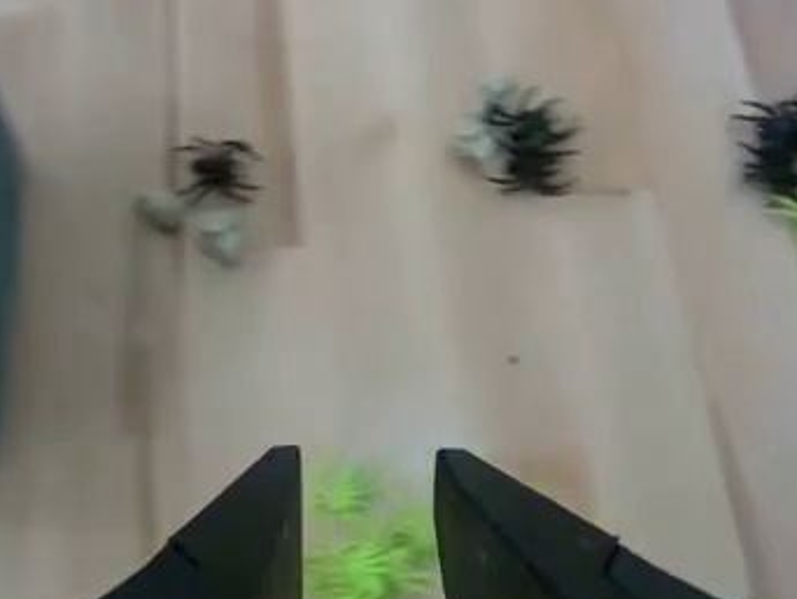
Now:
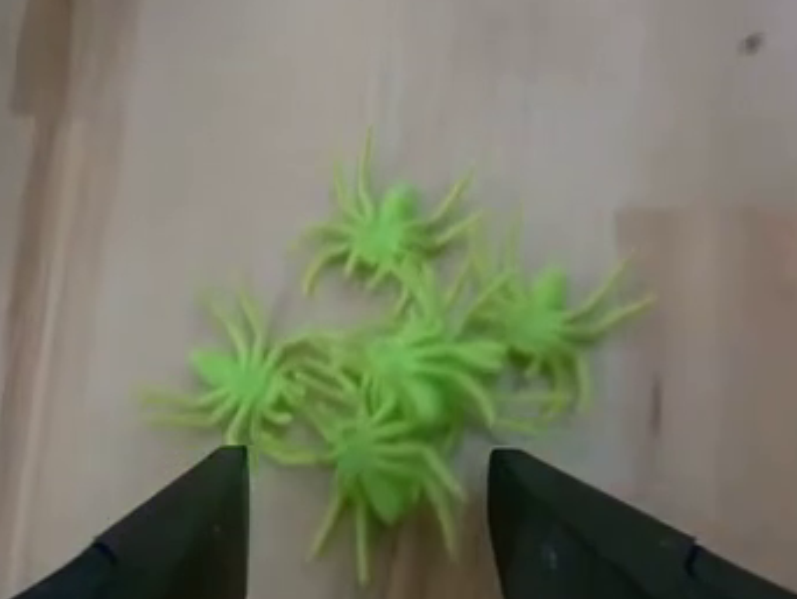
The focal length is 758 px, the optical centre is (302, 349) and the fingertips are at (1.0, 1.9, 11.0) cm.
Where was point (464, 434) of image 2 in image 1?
[397, 598]
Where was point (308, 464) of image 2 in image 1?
out of view
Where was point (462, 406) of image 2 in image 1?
[394, 586]
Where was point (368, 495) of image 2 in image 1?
out of view
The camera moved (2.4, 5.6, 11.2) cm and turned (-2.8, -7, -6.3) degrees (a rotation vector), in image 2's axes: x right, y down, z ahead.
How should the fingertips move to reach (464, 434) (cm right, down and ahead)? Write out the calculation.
Match in image 1: (397, 598)
Lens distortion: small
With the camera's turn undone = (397, 598) rotated by (2.8, 7, 6.3) degrees = (464, 576)
Parallax in y = 576 - 434 = 142 px
Pixels from centre = 576 - 349 = 227 px
Depth = (focal length * move down - pixels from centre * move ahead) / parallax = (758 * 5.6 - 227 * 11.2) / 142 = (4244.8 - 2542.4) / 142 = 1702.4 / 142 = 12.0 cm
Right of the camera = (x - centre x) * depth / focal length = (464 - 302) * 12.0 / 758 = 2.6 cm
Down from the camera = (y - centre y) * depth / focal length = (434 - 349) * 12.0 / 758 = 1.3 cm
Offset = (right, down, depth) - fingertips = (2.6, 1.3, 12.0) - (1.0, 1.9, 11.0) = (1.6, -0.6, 1.0) cm
Would the fingertips close on that exact spot? maybe
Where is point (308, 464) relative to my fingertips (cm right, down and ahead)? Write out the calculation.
Match in image 1: out of view, so can't triangulate
Depth ≈ 11.9 cm
Right of the camera = (x - centre x) * depth / focal length = (308 - 302) * 11.9 / 758 = 0.1 cm
Down from the camera = (y - centre y) * depth / focal length = (464 - 349) * 11.9 / 758 = 1.8 cm
Offset = (right, down, depth) - fingertips = (0.1, 1.8, 11.9) - (1.0, 1.9, 11.0) = (-0.9, -0.1, 0.9) cm
Would the fingertips close on that exact spot? maybe
